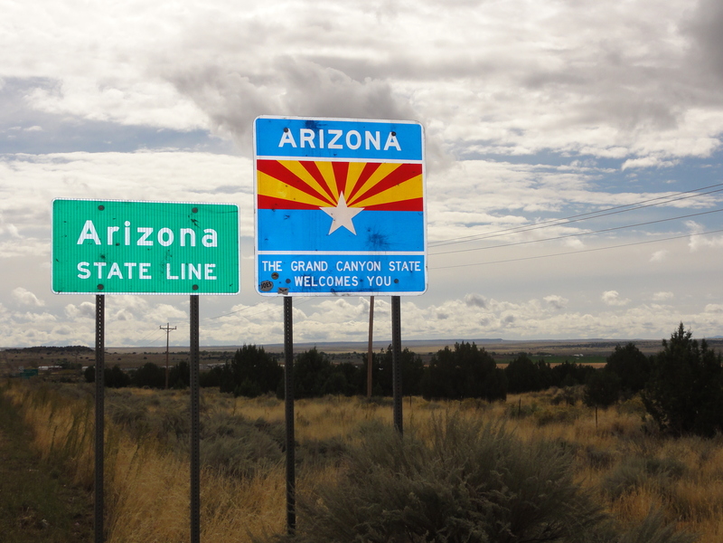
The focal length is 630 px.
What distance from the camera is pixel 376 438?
4.77 m

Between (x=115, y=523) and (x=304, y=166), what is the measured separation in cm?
518

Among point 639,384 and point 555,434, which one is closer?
point 555,434

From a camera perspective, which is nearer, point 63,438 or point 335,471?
point 335,471

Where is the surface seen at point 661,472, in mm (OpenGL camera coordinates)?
(4902, -3281, -10273)

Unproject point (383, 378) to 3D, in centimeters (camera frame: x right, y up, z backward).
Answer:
(142, -687, -4041)

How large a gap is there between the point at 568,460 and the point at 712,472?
335 inches

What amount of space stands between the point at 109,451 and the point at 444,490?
7839mm

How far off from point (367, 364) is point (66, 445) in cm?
2791

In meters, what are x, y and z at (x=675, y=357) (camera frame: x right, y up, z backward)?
(8.52, -2.34, -17.09)

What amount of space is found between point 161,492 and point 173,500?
1.44ft

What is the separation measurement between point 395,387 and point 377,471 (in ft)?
4.41

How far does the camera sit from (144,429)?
13570 millimetres

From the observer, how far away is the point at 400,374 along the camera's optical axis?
5.74m

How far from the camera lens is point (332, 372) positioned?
4034cm

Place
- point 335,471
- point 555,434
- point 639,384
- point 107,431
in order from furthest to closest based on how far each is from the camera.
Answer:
1. point 639,384
2. point 555,434
3. point 107,431
4. point 335,471

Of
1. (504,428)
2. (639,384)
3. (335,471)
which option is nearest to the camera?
(504,428)

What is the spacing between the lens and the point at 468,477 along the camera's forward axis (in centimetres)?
407

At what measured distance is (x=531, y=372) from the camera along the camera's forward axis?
4756 centimetres

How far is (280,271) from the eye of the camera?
218 inches

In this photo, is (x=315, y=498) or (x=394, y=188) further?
(x=394, y=188)

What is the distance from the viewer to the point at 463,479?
4.20 meters

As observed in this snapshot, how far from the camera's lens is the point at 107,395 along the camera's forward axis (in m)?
33.8
